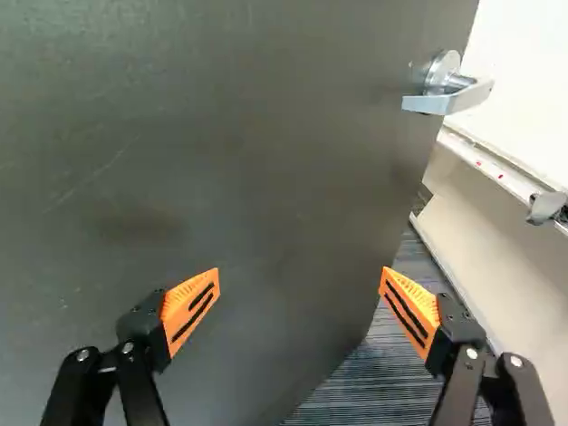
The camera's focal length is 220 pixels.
1. Need depth of the spot at pixel <487, 388> from the camera. Measure in m. Number only.
0.090
2. Depth of the spot at pixel <486, 294> from the viewer, in m? Number only.
0.905
3. How far away from the viewer does the spot at pixel <394, 359> sit, in m? Number only.
0.864
